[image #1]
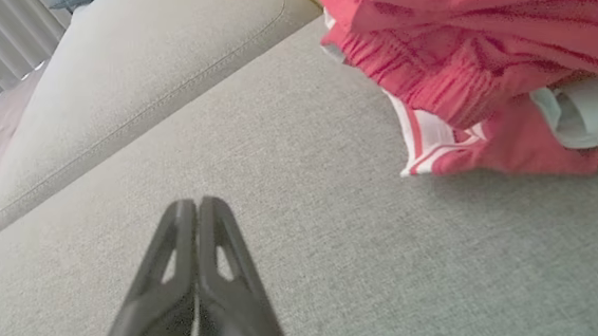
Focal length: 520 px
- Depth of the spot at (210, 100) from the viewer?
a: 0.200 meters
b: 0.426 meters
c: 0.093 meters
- b
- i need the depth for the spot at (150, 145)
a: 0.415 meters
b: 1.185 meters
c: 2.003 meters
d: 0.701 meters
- a
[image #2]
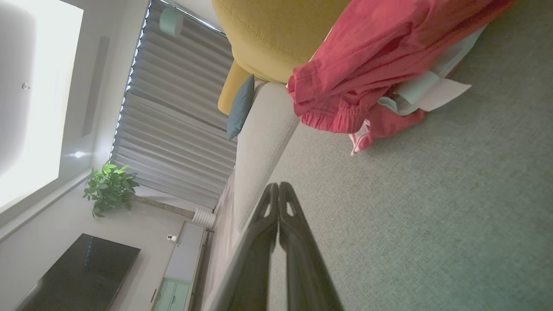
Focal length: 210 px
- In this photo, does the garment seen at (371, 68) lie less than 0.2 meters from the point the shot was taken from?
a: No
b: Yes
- b
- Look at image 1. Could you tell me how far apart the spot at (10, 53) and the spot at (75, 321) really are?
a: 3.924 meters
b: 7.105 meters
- a
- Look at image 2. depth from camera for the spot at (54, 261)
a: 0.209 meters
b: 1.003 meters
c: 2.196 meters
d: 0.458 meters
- c
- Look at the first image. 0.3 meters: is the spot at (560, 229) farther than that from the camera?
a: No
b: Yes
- a
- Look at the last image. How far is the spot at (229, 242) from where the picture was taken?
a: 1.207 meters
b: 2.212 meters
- b
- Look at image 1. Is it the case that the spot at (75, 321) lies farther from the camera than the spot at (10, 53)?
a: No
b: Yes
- a
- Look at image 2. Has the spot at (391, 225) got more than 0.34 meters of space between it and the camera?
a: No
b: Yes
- a
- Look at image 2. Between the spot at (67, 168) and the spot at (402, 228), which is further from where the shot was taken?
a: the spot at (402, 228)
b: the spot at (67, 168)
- b
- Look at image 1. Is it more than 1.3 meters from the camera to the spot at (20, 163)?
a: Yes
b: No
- b
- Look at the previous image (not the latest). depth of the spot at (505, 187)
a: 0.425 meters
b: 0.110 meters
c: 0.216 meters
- c
